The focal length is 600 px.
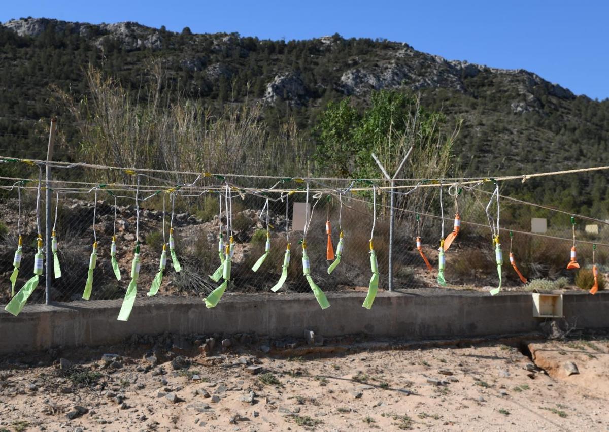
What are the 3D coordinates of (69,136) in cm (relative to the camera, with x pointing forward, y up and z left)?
(1770, 233, 692)

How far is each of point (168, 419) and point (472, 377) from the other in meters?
3.49

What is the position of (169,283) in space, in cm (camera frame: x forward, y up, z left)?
(794, -88, 179)

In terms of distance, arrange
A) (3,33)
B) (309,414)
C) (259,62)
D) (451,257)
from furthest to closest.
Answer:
(259,62), (3,33), (451,257), (309,414)

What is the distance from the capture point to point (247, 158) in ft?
36.5

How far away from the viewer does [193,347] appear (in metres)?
6.82

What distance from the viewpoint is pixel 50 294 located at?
6.60 meters

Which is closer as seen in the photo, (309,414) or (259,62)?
(309,414)

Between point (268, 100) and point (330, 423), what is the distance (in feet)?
97.3

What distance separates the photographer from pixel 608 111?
39.8 metres

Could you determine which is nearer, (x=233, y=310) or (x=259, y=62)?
(x=233, y=310)

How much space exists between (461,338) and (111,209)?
587cm

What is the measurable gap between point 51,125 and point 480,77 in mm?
43022

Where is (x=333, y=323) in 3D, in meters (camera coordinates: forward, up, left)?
(7.61, -1.36, -0.37)

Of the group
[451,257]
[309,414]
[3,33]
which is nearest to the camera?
[309,414]

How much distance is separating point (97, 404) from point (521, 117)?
116 ft

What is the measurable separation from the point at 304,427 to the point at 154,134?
313 inches

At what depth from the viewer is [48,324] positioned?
6395 mm

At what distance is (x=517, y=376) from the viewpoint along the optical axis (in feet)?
23.2

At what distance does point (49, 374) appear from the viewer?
5969mm

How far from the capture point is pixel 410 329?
7977 mm

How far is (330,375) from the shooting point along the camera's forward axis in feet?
21.5

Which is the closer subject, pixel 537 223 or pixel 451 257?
pixel 537 223
